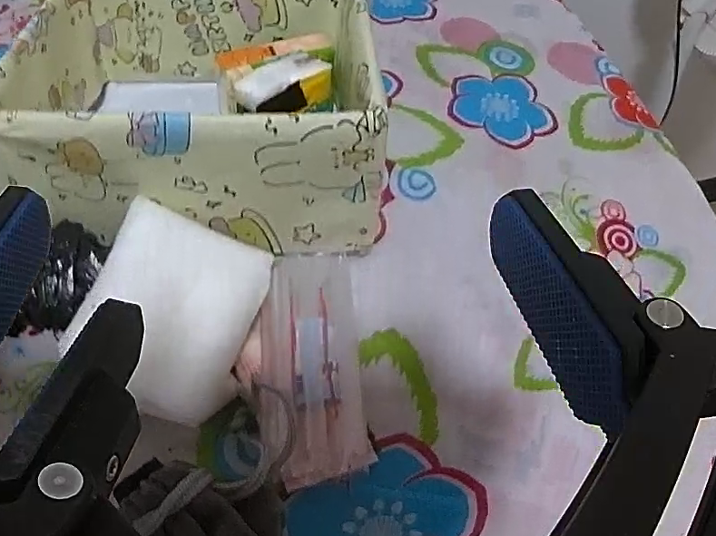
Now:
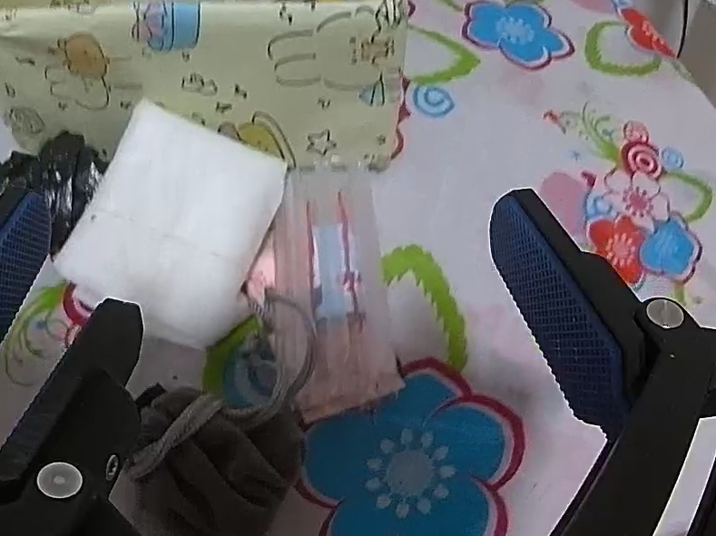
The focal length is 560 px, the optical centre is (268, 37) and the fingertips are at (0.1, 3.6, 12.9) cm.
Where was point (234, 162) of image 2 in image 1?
[224, 255]
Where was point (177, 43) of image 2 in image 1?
[169, 150]
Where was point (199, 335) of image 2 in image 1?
[191, 413]
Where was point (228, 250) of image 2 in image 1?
[218, 336]
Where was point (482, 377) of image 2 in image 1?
[450, 451]
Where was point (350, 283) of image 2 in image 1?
[328, 373]
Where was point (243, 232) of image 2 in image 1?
[233, 319]
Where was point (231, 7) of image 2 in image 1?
[220, 117]
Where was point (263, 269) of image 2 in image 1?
[251, 354]
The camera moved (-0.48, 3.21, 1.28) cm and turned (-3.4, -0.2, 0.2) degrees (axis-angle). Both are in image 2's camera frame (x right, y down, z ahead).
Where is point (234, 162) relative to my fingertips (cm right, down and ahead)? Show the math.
Match in image 1: (224, 255)
Lens distortion: too large to triangulate
Depth by eye ≈ 22.8 cm
Right of the camera = (x − centre x) × depth ÷ focal length = (234 − 268) × 22.8 ÷ 560 = -1.4 cm
Down from the camera = (y − centre y) × depth ÷ focal length = (162 − 37) × 22.8 ÷ 560 = 5.1 cm
Offset = (right, down, depth) − fingertips = (-1.4, 5.1, 22.8) − (0.1, 3.6, 12.9) = (-1.5, 1.5, 9.9) cm
Between the fingers? no
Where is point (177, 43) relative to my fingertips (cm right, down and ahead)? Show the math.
Match in image 1: (169, 150)
Lens distortion: small
Without the rotation = (169, 150) rotated by (3.4, 0.2, -0.2) degrees = (172, 116)
Parallax in y = 116 − 43 = 73 px
Pixels from centre = 116 − 37 = 79 px
Depth = (focal length × move down − pixels from centre × move ahead) ÷ parallax = (560 × 3.21 − 79 × 1.28) ÷ 73 = (1797.6 − 101.12) ÷ 73 = 1696.48 ÷ 73 = 23.2 cm
Right of the camera = (x − centre x) × depth ÷ focal length = (177 − 268) × 23.2 ÷ 560 = -3.8 cm
Down from the camera = (y − centre y) × depth ÷ focal length = (43 − 37) × 23.2 ÷ 560 = 0.2 cm
Offset = (right, down, depth) − fingertips = (-3.8, 0.2, 23.2) − (0.1, 3.6, 12.9) = (-3.9, -3.4, 10.3) cm
Between the fingers? no
